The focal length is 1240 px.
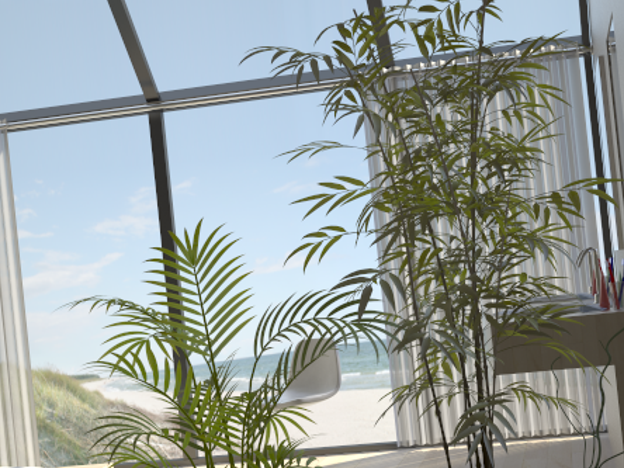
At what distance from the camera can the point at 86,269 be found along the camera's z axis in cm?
1697

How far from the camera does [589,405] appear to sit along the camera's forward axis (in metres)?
6.57

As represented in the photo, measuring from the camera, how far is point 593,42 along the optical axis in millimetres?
6412

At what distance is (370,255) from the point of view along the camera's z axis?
1731cm

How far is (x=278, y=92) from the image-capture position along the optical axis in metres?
6.93

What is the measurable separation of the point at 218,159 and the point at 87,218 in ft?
6.48

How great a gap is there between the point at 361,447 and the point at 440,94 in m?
4.14

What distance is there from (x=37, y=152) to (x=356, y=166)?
4.35 metres

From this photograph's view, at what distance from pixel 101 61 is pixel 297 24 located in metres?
2.75

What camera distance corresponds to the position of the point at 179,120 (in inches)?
685

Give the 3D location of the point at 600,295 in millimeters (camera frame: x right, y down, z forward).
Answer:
(1017, 218, 4358)

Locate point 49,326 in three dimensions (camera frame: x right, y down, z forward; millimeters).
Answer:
(-3517, 1248, 16745)

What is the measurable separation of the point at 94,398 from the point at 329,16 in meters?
6.19

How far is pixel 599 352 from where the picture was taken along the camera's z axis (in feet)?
13.6

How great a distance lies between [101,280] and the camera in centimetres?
1702

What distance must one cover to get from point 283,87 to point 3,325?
213 centimetres

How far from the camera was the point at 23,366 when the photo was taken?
7.24 meters

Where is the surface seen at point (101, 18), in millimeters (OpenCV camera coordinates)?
(-2889, -2956, 17262)
